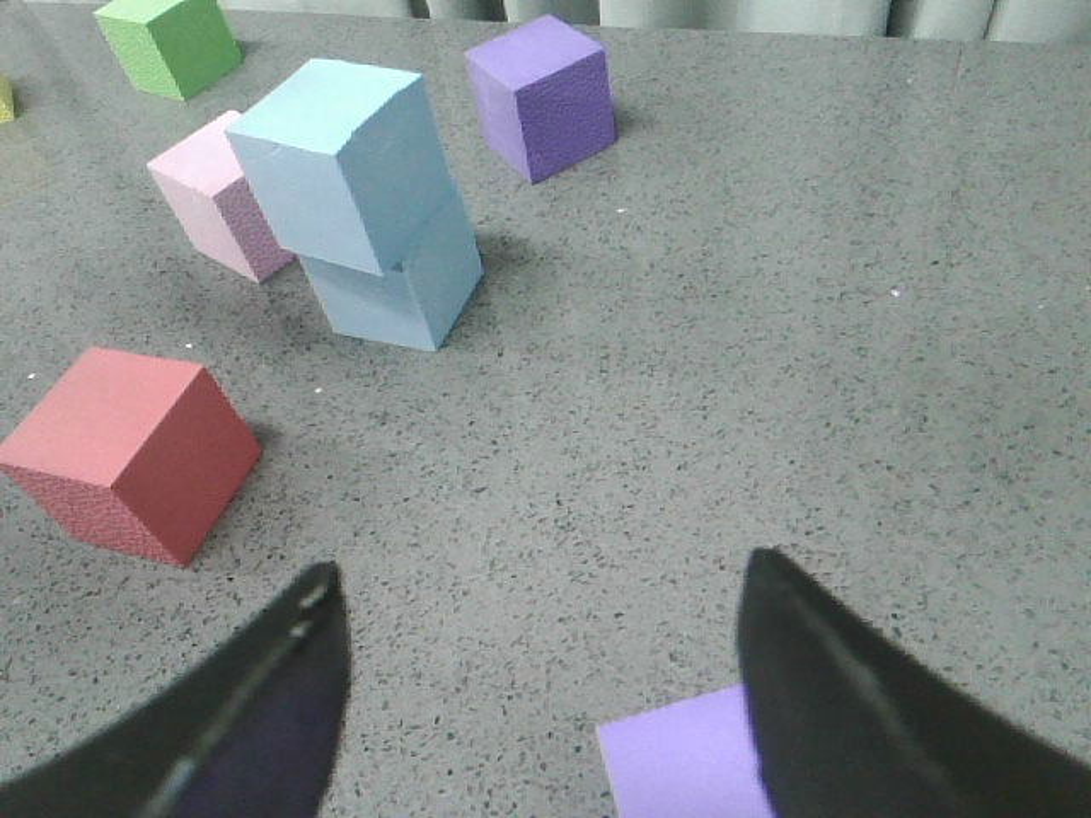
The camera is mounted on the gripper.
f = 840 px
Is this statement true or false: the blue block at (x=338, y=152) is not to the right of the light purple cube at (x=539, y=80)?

True.

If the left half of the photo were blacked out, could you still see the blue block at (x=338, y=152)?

No.

